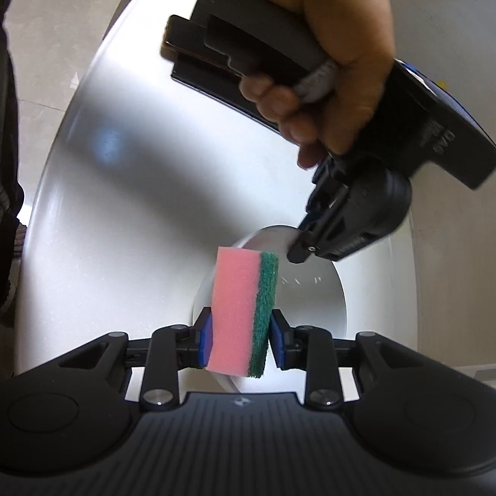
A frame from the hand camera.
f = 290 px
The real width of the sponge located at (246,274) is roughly 3 centimeters.
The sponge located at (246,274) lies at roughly 13 centimeters from the camera.
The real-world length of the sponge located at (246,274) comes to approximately 6 centimeters.
